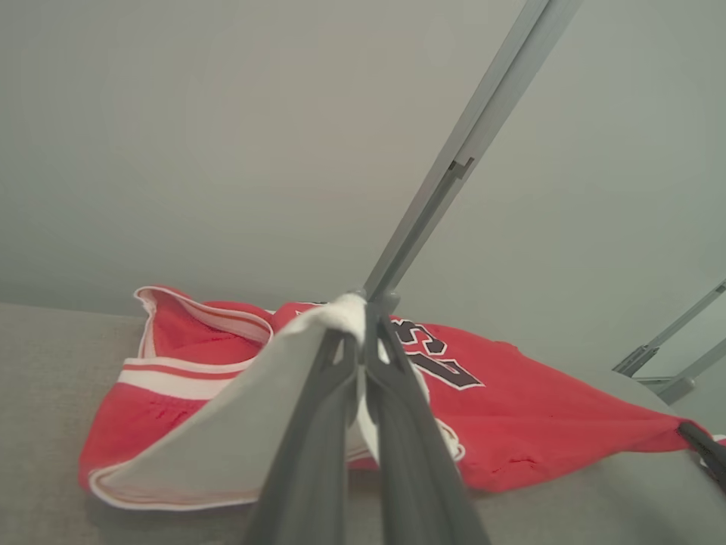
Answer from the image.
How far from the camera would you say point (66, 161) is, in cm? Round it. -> 39 cm
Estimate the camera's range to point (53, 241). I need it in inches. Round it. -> 17 in
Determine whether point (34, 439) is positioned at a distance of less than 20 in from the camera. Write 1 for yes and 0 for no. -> 1
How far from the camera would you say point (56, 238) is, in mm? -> 431 mm
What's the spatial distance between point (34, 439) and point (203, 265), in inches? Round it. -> 14 in
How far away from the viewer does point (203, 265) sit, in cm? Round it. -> 50 cm
